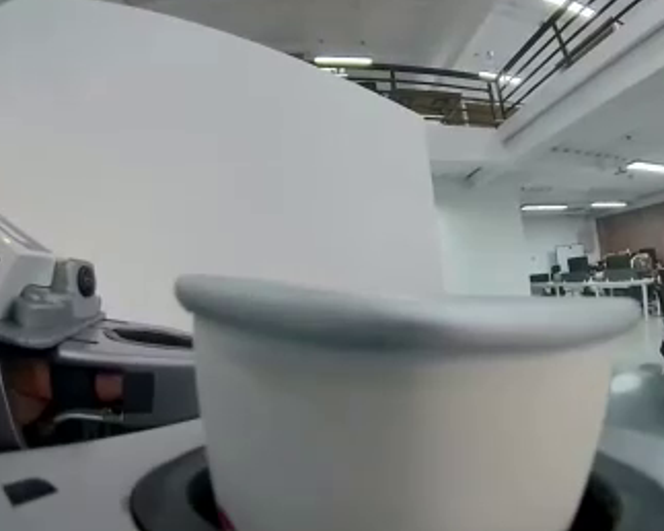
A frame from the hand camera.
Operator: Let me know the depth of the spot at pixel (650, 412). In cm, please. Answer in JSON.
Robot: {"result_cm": 125.0}
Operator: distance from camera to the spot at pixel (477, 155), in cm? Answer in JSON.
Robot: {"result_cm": 331.6}
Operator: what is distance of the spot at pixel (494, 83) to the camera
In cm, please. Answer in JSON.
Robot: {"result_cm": 351.8}
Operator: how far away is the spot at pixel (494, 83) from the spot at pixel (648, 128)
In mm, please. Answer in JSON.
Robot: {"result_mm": 2154}
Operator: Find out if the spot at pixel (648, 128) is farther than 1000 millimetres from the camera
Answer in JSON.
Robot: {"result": true}
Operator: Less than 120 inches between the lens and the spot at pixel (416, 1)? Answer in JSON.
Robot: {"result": false}
